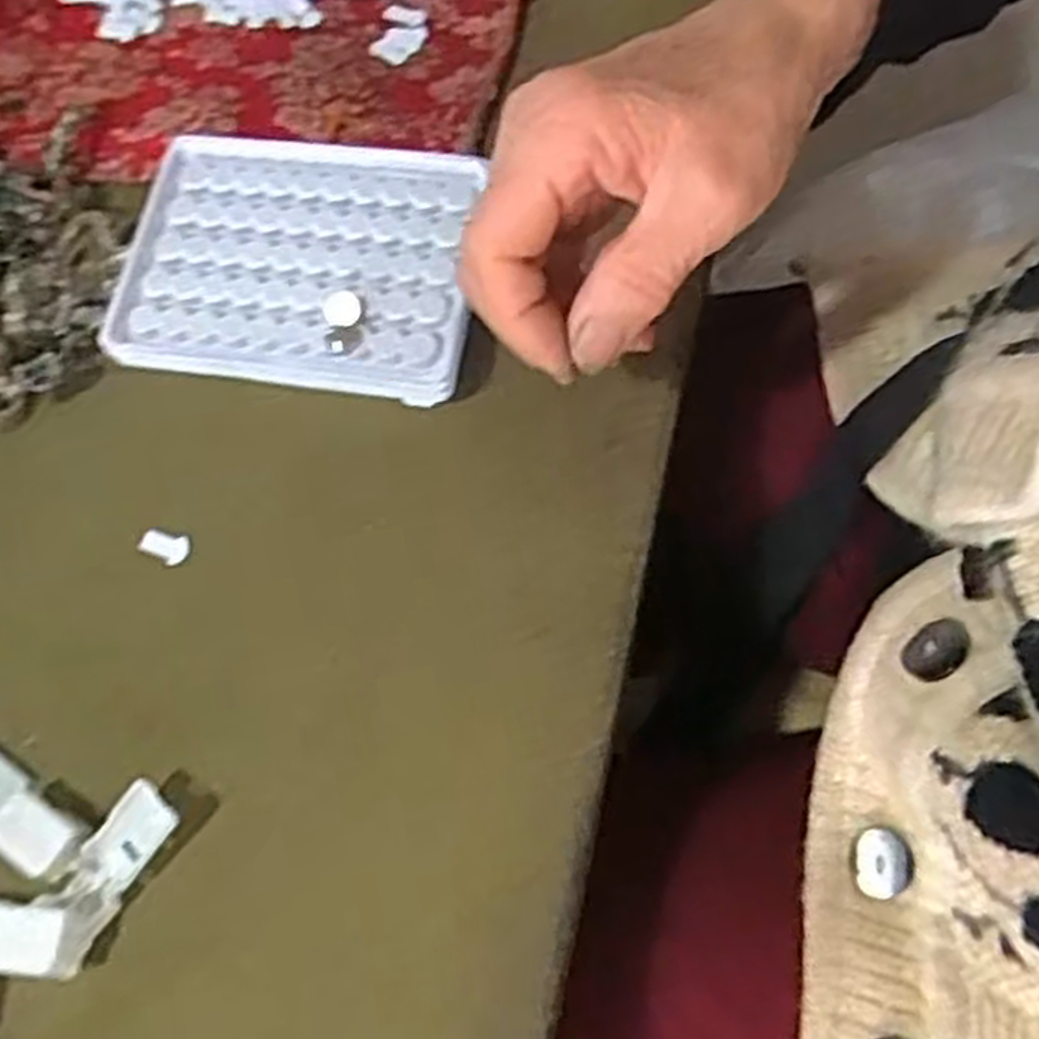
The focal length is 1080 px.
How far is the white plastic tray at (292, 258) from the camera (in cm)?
40.2
